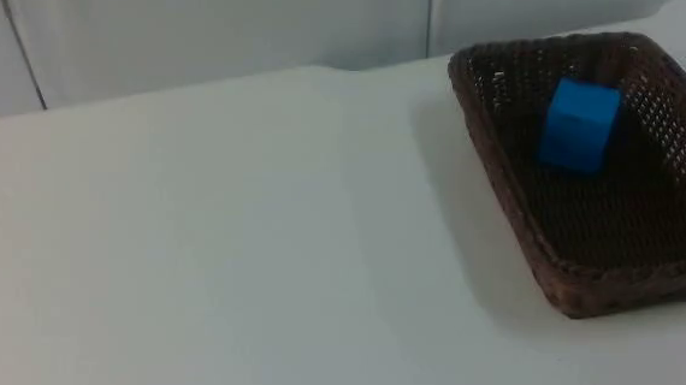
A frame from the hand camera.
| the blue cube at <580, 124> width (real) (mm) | 50 |
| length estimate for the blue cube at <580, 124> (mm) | 71 |
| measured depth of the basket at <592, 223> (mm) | 583 |
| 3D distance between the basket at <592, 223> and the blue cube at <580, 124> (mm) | 77 |
